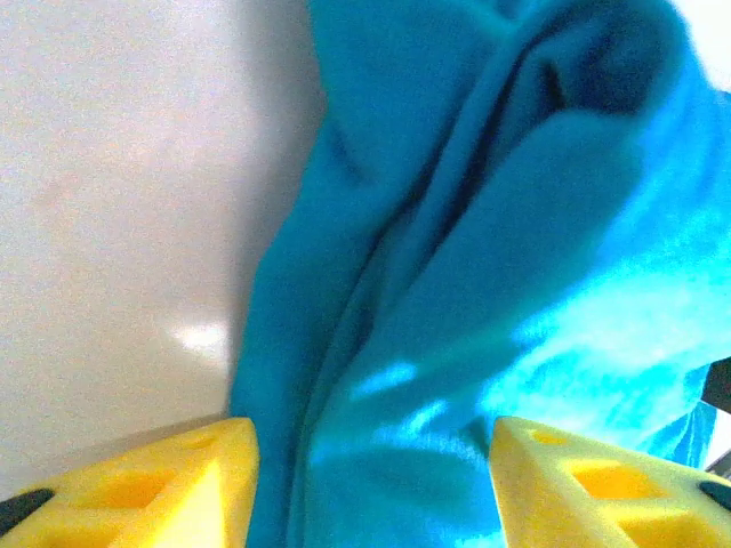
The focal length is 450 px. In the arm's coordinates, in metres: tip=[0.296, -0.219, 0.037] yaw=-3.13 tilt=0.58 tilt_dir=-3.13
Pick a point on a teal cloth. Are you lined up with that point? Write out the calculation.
Teal cloth: pixel (504, 242)
Spot straight below the gripper: (373, 440)
Gap right in the image ≈ 0.025 m
Gap up in the image ≈ 0.041 m
Image right, in the arm's axes = (cos(yaw), sin(yaw)) = (cos(-3.13), sin(-3.13)) = (-1.000, -0.012)
Image up, in the arm's axes = (-sin(yaw), cos(yaw)) = (0.012, -1.000)
Move = gap right × image right + gap up × image up = 0.025 × (-1.000, -0.012) + 0.041 × (0.012, -1.000) = (-0.025, -0.041) m
Goal = tip + move = (0.296, -0.219) + (-0.025, -0.041) = (0.271, -0.260) m
Distance to move = √((-0.025)² + (-0.041)²) = 0.048 m
Lined up (within 0.02 m)? 0.048 ≥ 0.02, so no
